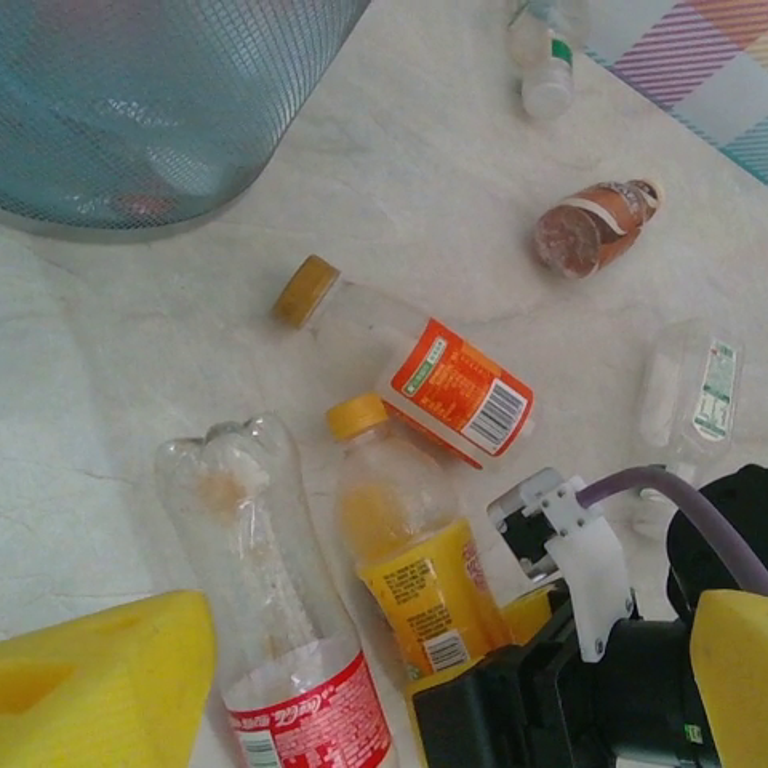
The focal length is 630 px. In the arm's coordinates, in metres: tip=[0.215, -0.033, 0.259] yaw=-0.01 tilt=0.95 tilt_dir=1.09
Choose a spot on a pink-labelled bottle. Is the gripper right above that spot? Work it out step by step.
Pink-labelled bottle: at (292, 672)
Going straight down, the gripper lands at: (165, 622)
Error right in the picture ~ 0.044 m
Error up in the picture ~ -0.021 m
Picture right, in the arm's axes = (cos(yaw), sin(yaw)) = (cos(-0.01), sin(-0.01)) = (1.000, -0.010)
Picture up, in the arm's axes = (-sin(yaw), cos(yaw)) = (0.010, 1.000)
Move = error right * picture right + error up * picture up = 0.044 * (1.000, -0.010) + (-0.021) * (0.010, 1.000) = (0.044, -0.021) m
Goal = tip + move = (0.215, -0.033) + (0.044, -0.021) = (0.259, -0.054) m
Length of the move = sqrt(0.044**2 + (-0.021)**2) = 0.049 m
Lined up (within 0.02 m)? 0.049 >= 0.02, so no
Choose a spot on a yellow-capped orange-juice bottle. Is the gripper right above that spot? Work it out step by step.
Yellow-capped orange-juice bottle: at (405, 532)
Going straight down, the gripper lands at: (165, 622)
Error right in the picture ~ 0.104 m
Error up in the picture ~ 0.044 m
Picture right, in the arm's axes = (cos(yaw), sin(yaw)) = (cos(-0.01), sin(-0.01)) = (1.000, -0.010)
Picture up, in the arm's axes = (-sin(yaw), cos(yaw)) = (0.010, 1.000)
Move = error right * picture right + error up * picture up = 0.104 * (1.000, -0.010) + 0.044 * (0.010, 1.000) = (0.104, 0.043) m
Goal = tip + move = (0.215, -0.033) + (0.104, 0.043) = (0.319, 0.010) m
Length of the move = sqrt(0.104**2 + 0.043**2) = 0.113 m
Lined up (within 0.02 m)? 0.113 >= 0.02, so no
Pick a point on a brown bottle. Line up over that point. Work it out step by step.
Brown bottle: at (594, 224)
Going straight down, the gripper lands at: (165, 622)
Error right in the picture ~ 0.230 m
Error up in the picture ~ 0.257 m
Picture right, in the arm's axes = (cos(yaw), sin(yaw)) = (cos(-0.01), sin(-0.01)) = (1.000, -0.010)
Picture up, in the arm's axes = (-sin(yaw), cos(yaw)) = (0.010, 1.000)
Move = error right * picture right + error up * picture up = 0.230 * (1.000, -0.010) + 0.257 * (0.010, 1.000) = (0.233, 0.255) m
Goal = tip + move = (0.215, -0.033) + (0.233, 0.255) = (0.448, 0.222) m
Length of the move = sqrt(0.233**2 + 0.255**2) = 0.345 m
Lined up before moving (within 0.02 m)? 0.345 >= 0.02, so no
